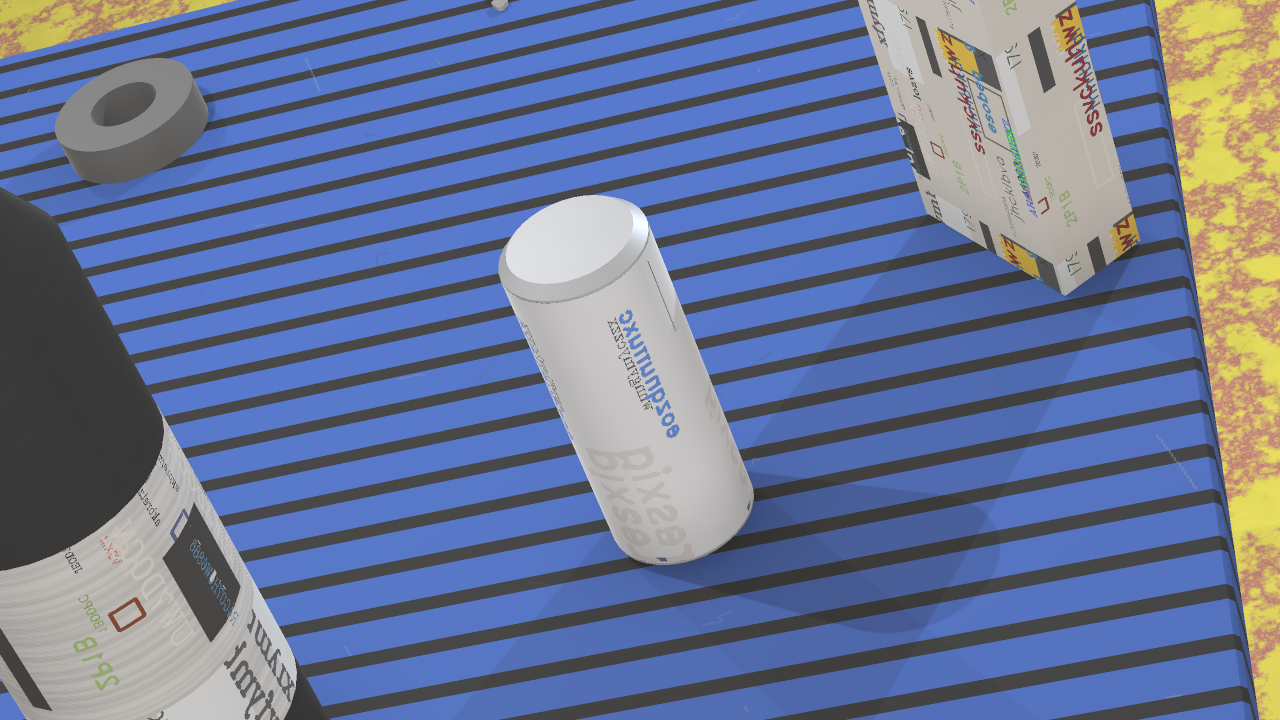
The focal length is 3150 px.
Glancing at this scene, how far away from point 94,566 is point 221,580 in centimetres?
5.6

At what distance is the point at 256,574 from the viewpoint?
1186 millimetres

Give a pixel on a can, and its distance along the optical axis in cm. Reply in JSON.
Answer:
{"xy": [627, 378], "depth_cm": 105.9}

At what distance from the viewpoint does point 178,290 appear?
1343 mm

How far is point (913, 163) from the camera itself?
3.956 ft

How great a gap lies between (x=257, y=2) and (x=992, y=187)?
0.476m

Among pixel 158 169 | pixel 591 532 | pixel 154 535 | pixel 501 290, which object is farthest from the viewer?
pixel 158 169

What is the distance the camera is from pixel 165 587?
100.4 cm

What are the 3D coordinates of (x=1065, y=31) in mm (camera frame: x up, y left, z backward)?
(115, -149, -1107)

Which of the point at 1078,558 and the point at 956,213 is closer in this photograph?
the point at 1078,558

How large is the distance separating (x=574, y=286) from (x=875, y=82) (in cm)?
30.3

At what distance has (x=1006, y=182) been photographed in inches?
45.11

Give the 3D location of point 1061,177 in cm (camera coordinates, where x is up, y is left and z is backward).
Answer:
(6.6, -15.2, -113.5)

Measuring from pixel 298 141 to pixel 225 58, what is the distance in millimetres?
94

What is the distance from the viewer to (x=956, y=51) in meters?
1.116

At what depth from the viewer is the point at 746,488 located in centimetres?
111.8

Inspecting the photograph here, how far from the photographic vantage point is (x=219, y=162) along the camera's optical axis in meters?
1.408

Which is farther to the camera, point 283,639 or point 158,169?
point 158,169
